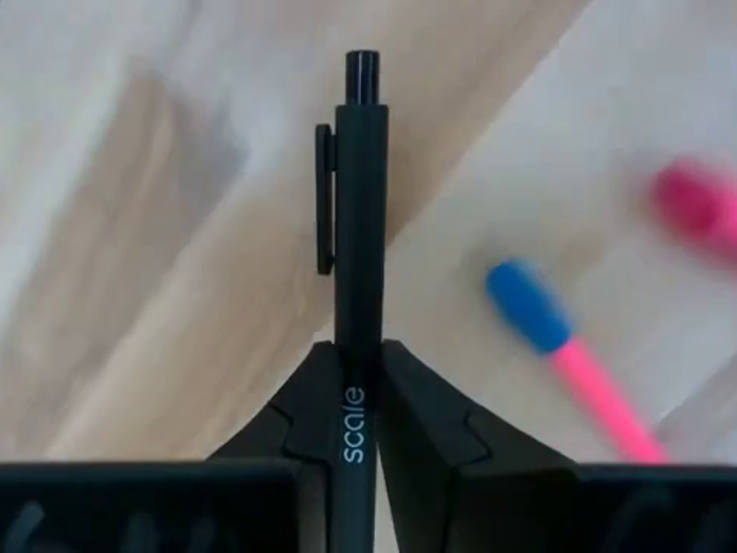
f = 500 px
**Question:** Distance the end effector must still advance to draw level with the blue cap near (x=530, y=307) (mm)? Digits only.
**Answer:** 21

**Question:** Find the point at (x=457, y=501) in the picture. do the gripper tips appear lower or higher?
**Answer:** higher

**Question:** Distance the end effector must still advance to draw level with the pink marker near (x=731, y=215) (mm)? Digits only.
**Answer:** 18

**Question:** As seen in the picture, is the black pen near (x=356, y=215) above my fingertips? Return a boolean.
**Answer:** true

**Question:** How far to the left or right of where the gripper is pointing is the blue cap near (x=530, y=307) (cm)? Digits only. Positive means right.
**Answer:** 4.4

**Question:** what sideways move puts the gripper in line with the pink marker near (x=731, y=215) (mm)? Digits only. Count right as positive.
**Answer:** 87

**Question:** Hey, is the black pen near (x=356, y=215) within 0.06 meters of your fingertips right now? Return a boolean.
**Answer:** true

